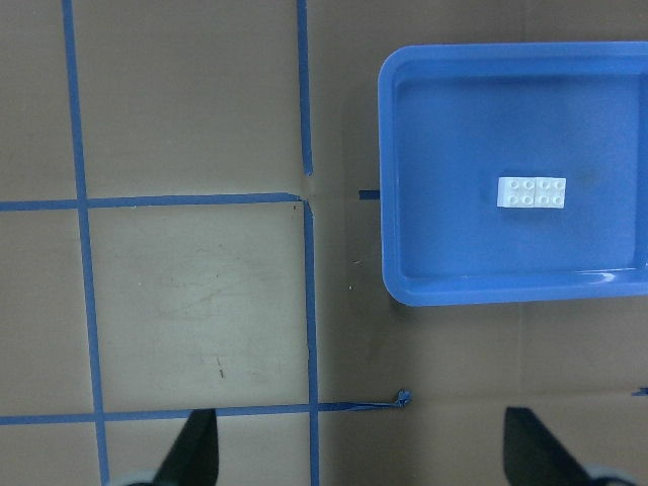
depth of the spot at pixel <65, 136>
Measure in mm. 492
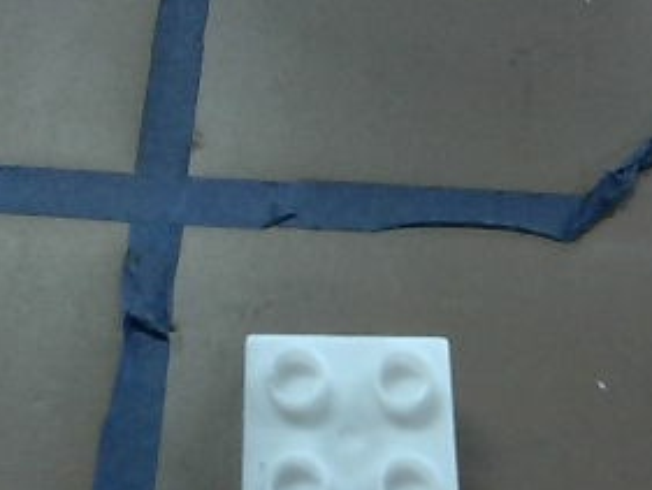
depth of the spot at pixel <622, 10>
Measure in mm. 220
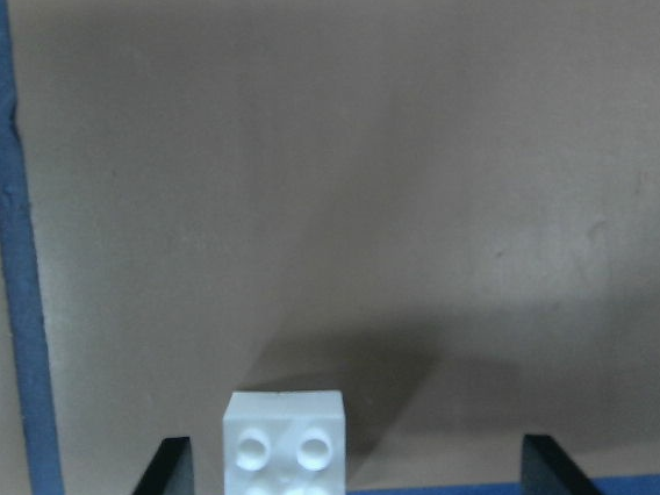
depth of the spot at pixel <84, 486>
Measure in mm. 165
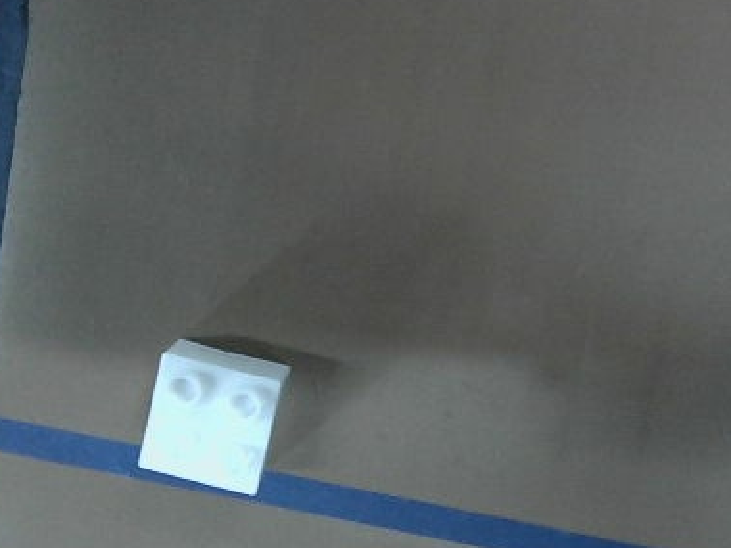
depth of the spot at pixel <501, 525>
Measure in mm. 226
